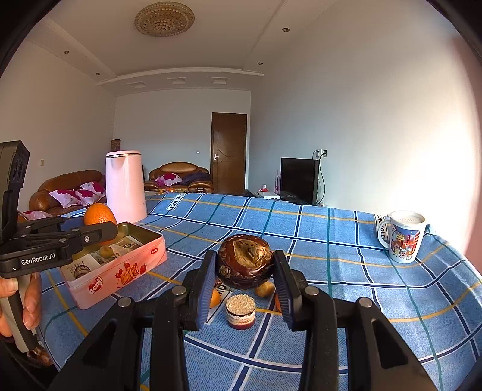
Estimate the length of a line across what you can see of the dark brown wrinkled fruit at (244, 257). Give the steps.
Physical span ≈ 3.5 cm
Endpoints: (244, 234), (244, 289)
Span in the image = 289 − 234 = 55 px
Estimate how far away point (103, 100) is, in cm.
276.8
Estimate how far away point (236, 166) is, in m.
4.592
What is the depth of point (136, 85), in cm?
302.9
